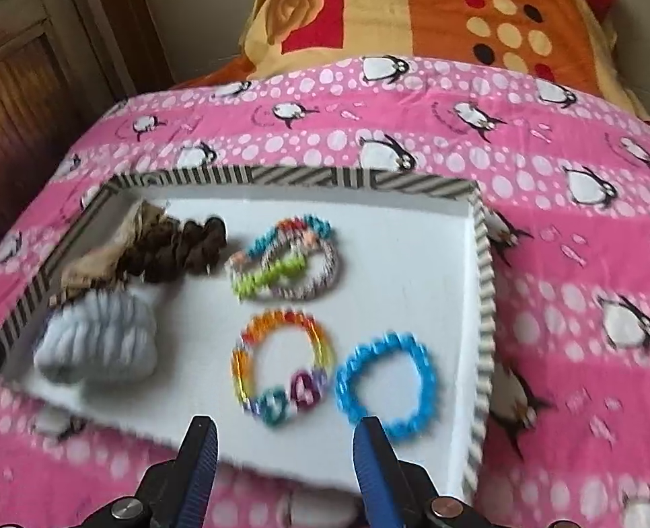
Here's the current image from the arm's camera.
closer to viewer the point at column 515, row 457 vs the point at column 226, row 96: the point at column 515, row 457
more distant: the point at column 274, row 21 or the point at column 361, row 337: the point at column 274, row 21
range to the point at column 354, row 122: 39.5 centimeters
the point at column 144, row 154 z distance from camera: 42.4 centimeters
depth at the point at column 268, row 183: 33.7 centimeters
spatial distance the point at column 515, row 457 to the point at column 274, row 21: 56.9 centimeters
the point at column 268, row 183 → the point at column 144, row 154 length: 18.6 centimeters
